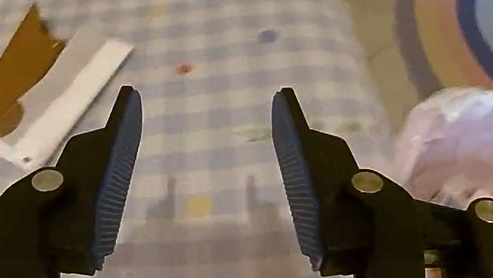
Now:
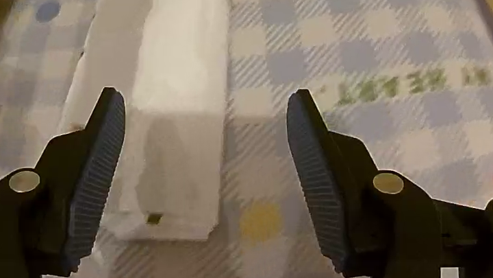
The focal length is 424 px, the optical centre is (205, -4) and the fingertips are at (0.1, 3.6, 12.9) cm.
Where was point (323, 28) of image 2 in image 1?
[245, 96]
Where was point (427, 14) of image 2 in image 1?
[319, 87]
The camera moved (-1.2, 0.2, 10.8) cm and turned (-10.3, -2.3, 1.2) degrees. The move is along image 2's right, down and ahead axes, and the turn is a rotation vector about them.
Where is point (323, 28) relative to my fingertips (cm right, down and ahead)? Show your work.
Same point in image 1: (245, 96)
Lens distortion: small
Corrected for the turn = (245, 96) rotated by (10.3, 2.3, -1.2) degrees = (262, 17)
Disparity in x = 262 - 323 = -61 px
Pixels from centre = 262 - 205 = 57 px
Depth = (focal length * move right - pixels from centre * move ahead) / disparity = (424 * (-1.2) - 57 * 10.8) / (-61) = (-508.8 - 615.6) / (-61) = -1124.4 / (-61) = 18.4 cm
Right of the camera ≈ 5.3 cm
Down from the camera ≈ 1.4 cm
Offset = (right, down, depth) - fingertips = (5.3, 1.4, 18.4) - (0.1, 3.6, 12.9) = (5.2, -2.2, 5.5) cm
Between the fingers? no
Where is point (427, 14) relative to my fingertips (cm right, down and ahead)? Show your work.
Same point in image 1: (319, 87)
Lens distortion: too large to triangulate
Depth by eye ≈ 17.5 cm
Right of the camera ≈ 10.2 cm
Down from the camera ≈ 0.8 cm
Offset = (right, down, depth) - fingertips = (10.2, 0.8, 17.5) - (0.1, 3.6, 12.9) = (10.1, -2.8, 4.6) cm
Between the fingers? no
